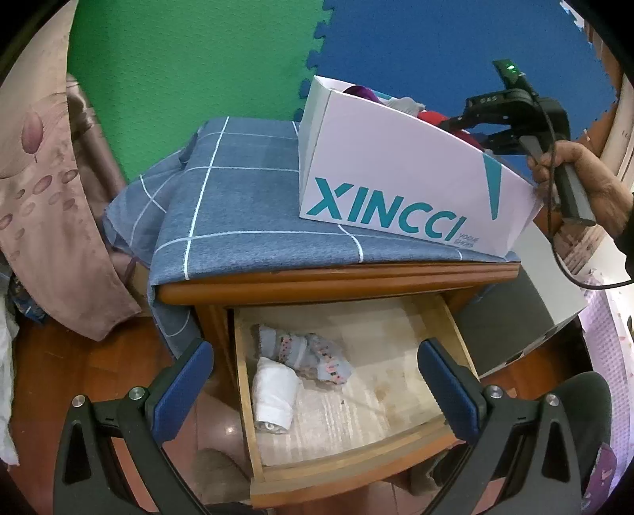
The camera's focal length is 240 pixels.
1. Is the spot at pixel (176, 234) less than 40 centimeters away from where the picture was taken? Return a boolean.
true
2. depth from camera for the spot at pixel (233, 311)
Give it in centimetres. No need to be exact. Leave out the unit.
32
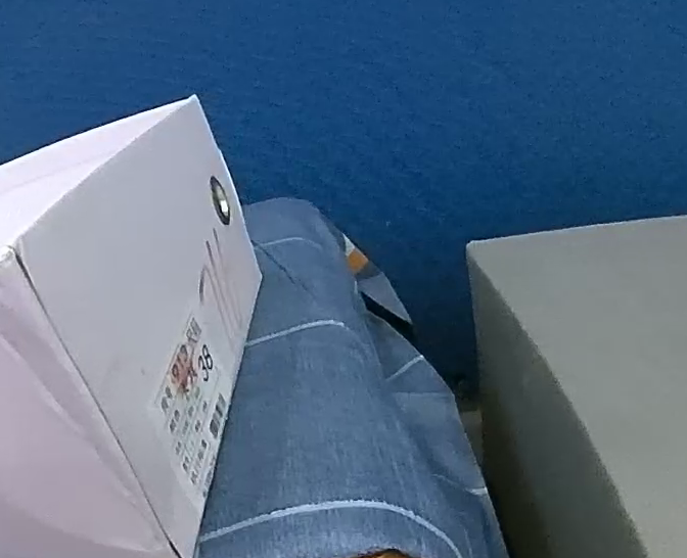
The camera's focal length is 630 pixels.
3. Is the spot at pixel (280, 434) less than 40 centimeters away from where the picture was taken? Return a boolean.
true
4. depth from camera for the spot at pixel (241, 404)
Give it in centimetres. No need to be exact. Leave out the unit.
26
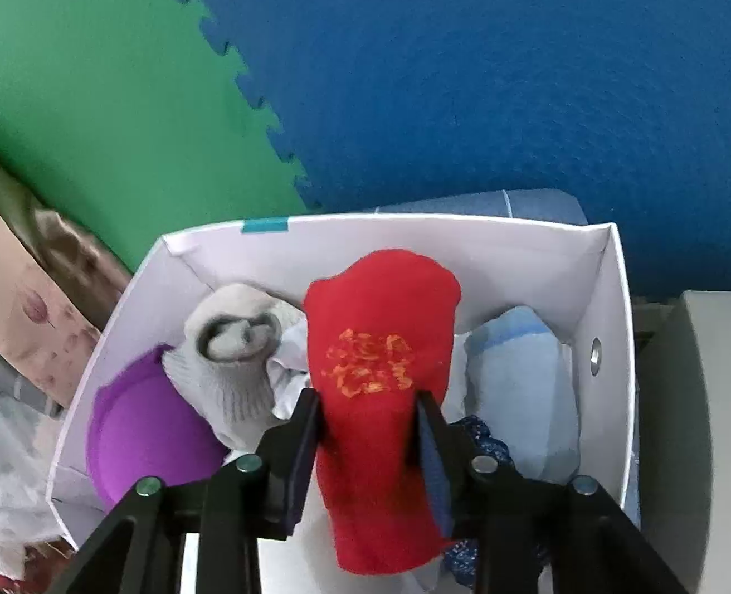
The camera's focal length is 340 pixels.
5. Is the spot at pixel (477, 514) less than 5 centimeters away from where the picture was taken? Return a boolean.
false
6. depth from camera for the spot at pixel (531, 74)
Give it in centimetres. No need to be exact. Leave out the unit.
23
